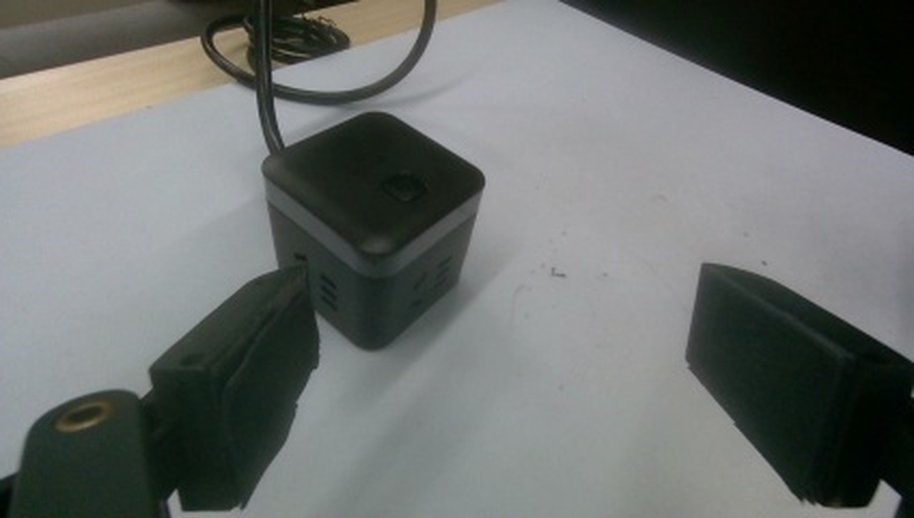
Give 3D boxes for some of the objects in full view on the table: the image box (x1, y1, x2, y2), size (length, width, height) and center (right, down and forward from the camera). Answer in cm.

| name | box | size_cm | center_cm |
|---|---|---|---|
| black cube power strip | [263, 112, 485, 350] | [5.8, 5.7, 5.8] | [-3.1, -0.8, 17.8] |

